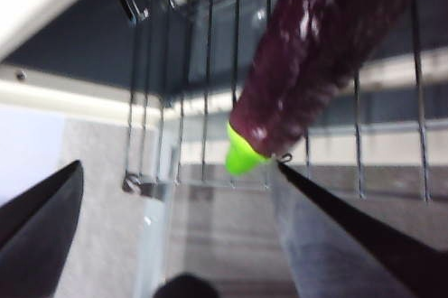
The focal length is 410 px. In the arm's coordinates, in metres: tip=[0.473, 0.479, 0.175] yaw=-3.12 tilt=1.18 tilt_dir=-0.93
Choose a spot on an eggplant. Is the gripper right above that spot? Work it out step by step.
Eggplant: at (335, 3)
Spot straight below the gripper: (403, 220)
Gap right in the picture ≈ 0.048 m, ignoring height (the point only appears left of the landing spot because of the viewpoint)
Gap up in the picture ≈ 0.052 m
Picture right, in the arm's axes = (cos(yaw), sin(yaw)) = (cos(-3.12), sin(-3.12)) = (-1.000, -0.022)
Picture up, in the arm's axes = (-sin(yaw), cos(yaw)) = (0.022, -1.000)
Move = gap right × picture right + gap up × picture up = 0.048 × (-1.000, -0.022) + 0.052 × (0.022, -1.000) = (-0.047, -0.053) m
Goal = tip + move = (0.473, 0.479) + (-0.047, -0.053) = (0.426, 0.426) m
Length of the move = √((-0.047)² + (-0.053)²) = 0.071 m
Lined up (within 0.02 m)? 0.071 ≥ 0.02, so no
